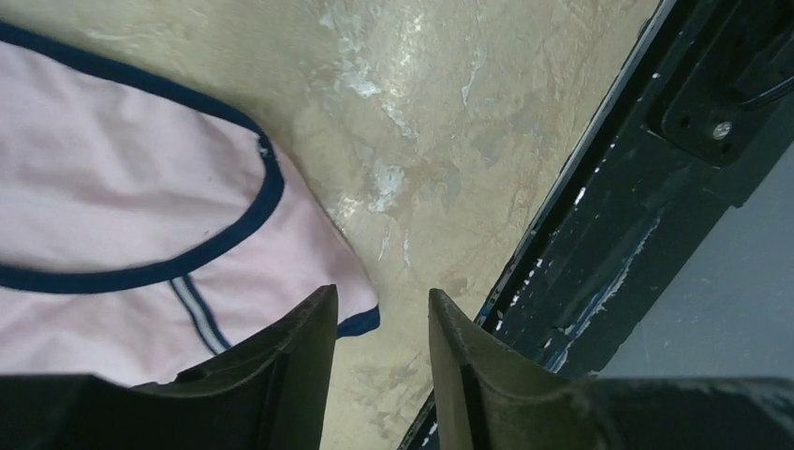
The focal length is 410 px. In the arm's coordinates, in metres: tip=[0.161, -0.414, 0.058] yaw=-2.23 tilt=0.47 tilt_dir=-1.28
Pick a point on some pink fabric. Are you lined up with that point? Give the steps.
Pink fabric: at (130, 172)
Spot straight below the gripper: (357, 234)
Error right in the picture ~ -0.084 m
Error up in the picture ~ 0.038 m
Picture right, in the arm's axes = (cos(yaw), sin(yaw)) = (cos(-2.23), sin(-2.23)) = (-0.612, -0.790)
Picture up, in the arm's axes = (-sin(yaw), cos(yaw)) = (0.790, -0.612)
Move = error right * picture right + error up * picture up = -0.084 * (-0.612, -0.790) + 0.038 * (0.790, -0.612) = (0.081, 0.043) m
New position = tip + move = (0.161, -0.414) + (0.081, 0.043) = (0.242, -0.371) m
Distance to move = sqrt(0.081**2 + 0.043**2) = 0.092 m
Lined up (within 0.02 m)? 0.092 >= 0.02, so no
